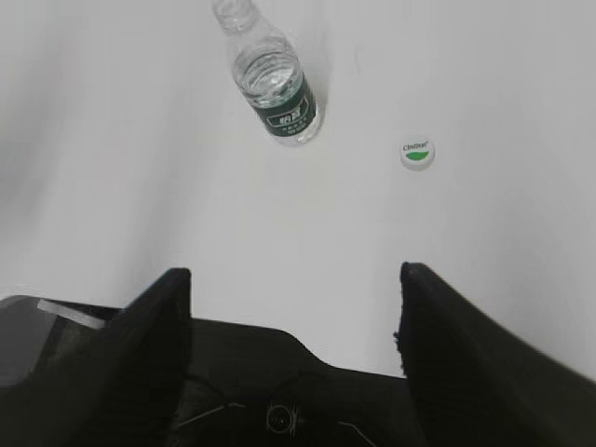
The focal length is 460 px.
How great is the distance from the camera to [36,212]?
535mm

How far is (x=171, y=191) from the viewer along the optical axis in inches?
19.65

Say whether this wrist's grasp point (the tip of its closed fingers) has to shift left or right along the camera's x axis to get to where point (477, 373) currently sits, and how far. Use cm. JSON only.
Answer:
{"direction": "right", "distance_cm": 3.0}

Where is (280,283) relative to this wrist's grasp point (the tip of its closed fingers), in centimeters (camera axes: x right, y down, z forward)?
(-1.7, 4.8, 30.9)

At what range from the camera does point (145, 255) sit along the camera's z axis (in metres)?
0.478

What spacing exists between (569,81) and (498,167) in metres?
0.109

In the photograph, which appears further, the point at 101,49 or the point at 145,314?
the point at 101,49

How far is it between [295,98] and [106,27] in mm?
364

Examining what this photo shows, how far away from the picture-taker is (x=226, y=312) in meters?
0.433

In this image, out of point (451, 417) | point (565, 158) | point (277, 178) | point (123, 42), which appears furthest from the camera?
point (123, 42)

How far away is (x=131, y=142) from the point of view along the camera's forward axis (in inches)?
21.26

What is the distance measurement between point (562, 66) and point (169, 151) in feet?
1.353

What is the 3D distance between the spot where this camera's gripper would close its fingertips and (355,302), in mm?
295

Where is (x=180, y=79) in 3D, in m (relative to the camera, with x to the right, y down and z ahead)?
(-0.146, -0.154, 0.558)

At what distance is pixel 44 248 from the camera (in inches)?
20.20

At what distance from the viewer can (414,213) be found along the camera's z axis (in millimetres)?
422

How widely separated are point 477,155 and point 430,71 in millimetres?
108

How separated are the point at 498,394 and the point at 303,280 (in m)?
0.362

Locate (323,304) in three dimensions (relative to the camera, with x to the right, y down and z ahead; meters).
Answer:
(0.021, 0.089, 0.412)

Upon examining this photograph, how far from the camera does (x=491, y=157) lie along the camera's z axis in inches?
16.69

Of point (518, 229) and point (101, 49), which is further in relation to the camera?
point (101, 49)

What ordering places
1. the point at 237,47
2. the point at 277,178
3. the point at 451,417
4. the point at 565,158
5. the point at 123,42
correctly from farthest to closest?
1. the point at 123,42
2. the point at 277,178
3. the point at 565,158
4. the point at 237,47
5. the point at 451,417

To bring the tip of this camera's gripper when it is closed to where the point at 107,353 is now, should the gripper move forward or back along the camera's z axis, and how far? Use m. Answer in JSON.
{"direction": "back", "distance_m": 0.042}

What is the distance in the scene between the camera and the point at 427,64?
1.569 ft

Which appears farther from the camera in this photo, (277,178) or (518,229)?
(277,178)

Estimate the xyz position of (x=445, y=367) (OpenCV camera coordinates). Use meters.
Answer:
(0.028, 0.031, 0.089)

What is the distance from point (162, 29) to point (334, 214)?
0.353 m
